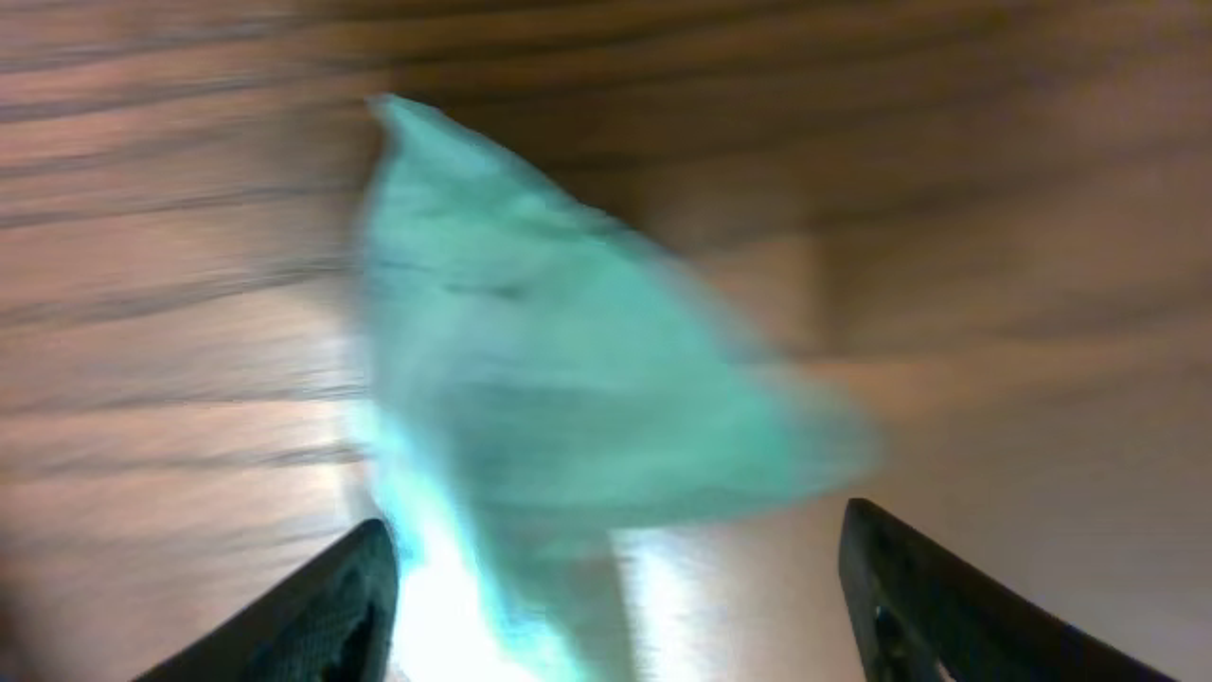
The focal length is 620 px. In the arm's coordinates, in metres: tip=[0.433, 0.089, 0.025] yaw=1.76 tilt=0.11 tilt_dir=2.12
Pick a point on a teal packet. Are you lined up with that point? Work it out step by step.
Teal packet: pixel (565, 423)
Going straight down, the gripper lands at: (583, 442)
Offset right in the picture ≈ -0.003 m
Offset up in the picture ≈ 0.006 m
Picture right, in the arm's axes = (cos(yaw), sin(yaw)) = (cos(1.76), sin(1.76)) = (-0.188, 0.982)
Picture up, in the arm's axes = (-sin(yaw), cos(yaw)) = (-0.982, -0.188)
Move = offset right × picture right + offset up × picture up = -0.003 × (-0.188, 0.982) + 0.006 × (-0.982, -0.188) = (-0.005, -0.004) m
Target = tip + move = (0.433, 0.089) + (-0.005, -0.004) = (0.428, 0.085) m
Distance to move = √((-0.005)² + (-0.004)²) = 0.006 m
Lined up (within 0.02 m)? 0.006 < 0.02, so yes
